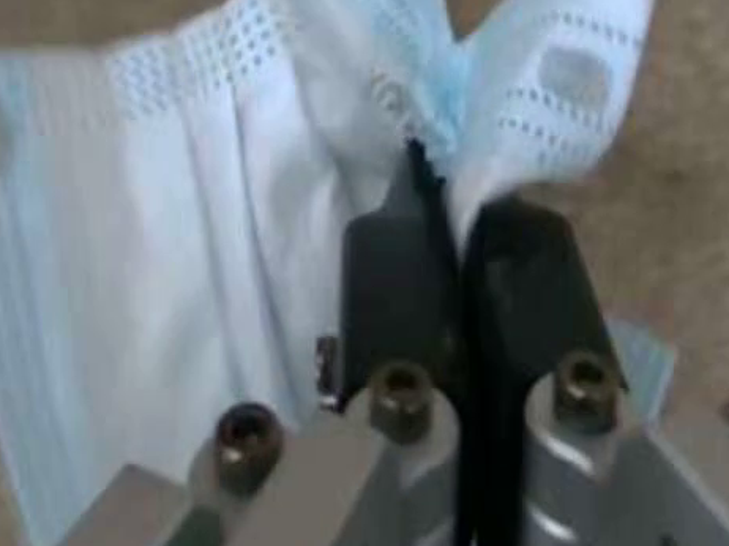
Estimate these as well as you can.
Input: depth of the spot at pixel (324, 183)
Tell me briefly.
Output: 131 mm.
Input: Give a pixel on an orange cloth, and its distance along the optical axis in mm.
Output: There isn't an orange cloth in this view.
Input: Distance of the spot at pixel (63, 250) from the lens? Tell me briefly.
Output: Looks like 131 mm.
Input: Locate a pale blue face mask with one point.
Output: (245, 152)
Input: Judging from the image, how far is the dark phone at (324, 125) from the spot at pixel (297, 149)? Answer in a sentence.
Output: The camera can't see the dark phone from here.
